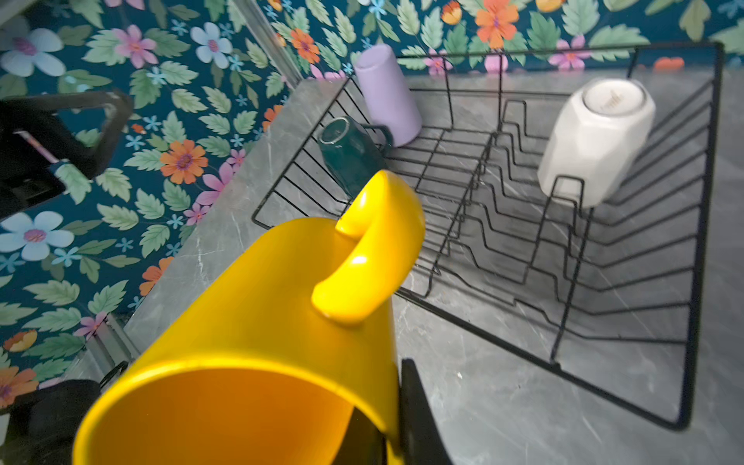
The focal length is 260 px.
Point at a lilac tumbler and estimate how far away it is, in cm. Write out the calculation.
Pixel: (388, 97)
Edge pixels: (366, 104), (408, 87)
Size in pixels = √((408 − 366)² + (104 − 87)²) = 45 px
Physical size ≈ 7.0 cm
Distance = focal length × physical size / size in pixels = 260 × 7.0 / 45 = 40.4 cm
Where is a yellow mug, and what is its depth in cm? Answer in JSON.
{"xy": [283, 312], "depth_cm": 6.7}
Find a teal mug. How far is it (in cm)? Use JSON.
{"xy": [352, 155], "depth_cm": 36.0}
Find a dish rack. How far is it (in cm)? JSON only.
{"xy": [559, 265], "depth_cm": 31.2}
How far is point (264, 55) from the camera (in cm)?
74.3
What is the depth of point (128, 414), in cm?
6.9
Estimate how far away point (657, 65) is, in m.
0.40
